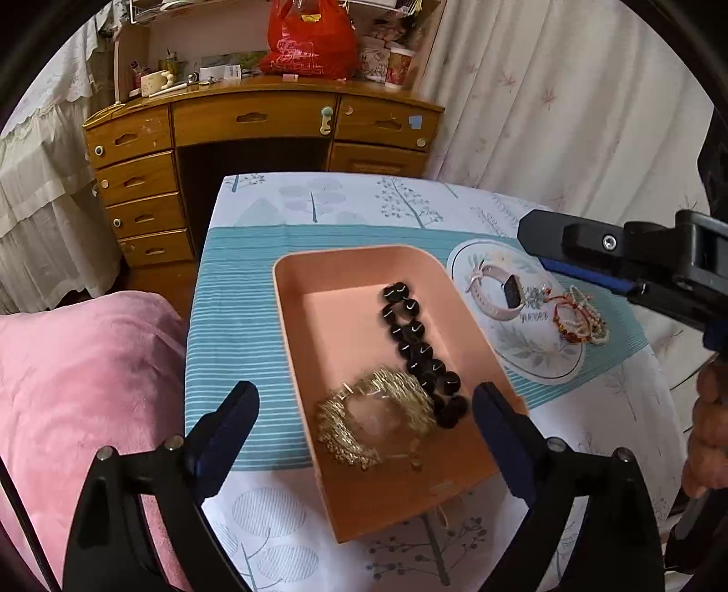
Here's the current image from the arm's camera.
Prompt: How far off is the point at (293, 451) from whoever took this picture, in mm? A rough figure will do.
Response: 154 millimetres

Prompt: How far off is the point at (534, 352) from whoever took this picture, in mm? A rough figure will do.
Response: 239 millimetres

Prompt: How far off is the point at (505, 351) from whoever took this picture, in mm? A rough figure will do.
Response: 233 millimetres

